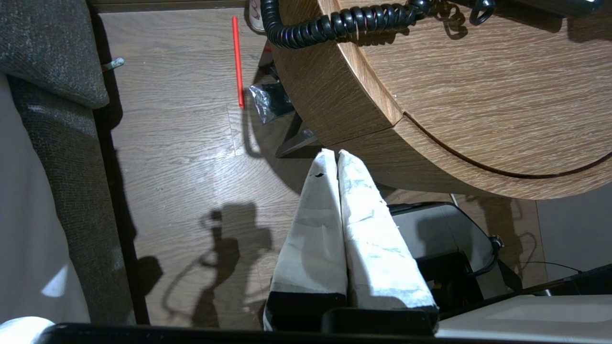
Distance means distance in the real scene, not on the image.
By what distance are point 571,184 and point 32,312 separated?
513 mm

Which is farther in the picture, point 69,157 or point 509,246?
point 509,246

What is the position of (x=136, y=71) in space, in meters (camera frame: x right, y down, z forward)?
(-0.404, -0.250, 0.739)

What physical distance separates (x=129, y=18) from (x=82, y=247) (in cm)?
56.6

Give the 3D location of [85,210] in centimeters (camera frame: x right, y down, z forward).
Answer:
(-35.3, 5.6, 49.5)

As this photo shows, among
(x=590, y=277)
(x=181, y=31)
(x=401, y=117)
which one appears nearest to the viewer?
(x=401, y=117)

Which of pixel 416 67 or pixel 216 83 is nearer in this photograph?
pixel 416 67

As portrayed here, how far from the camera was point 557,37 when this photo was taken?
26.1cm

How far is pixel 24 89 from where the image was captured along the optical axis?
0.39 metres

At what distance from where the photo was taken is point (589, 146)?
26.0 cm

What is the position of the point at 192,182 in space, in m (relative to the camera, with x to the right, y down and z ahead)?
(-0.278, 0.015, 0.768)

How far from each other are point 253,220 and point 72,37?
1.696ft

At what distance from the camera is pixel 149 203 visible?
743 millimetres

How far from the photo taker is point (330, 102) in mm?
273

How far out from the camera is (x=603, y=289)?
18.40 inches

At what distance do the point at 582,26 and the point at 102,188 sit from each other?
0.72 meters

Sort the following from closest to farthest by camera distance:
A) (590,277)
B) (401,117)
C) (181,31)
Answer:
(401,117) → (590,277) → (181,31)

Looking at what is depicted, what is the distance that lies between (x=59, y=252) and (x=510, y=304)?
23.33 inches

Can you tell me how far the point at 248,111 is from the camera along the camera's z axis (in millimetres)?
805

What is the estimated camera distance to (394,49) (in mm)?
230

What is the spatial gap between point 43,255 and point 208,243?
0.44 meters

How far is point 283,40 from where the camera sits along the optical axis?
0.756 feet

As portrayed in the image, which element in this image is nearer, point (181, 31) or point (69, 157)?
point (69, 157)
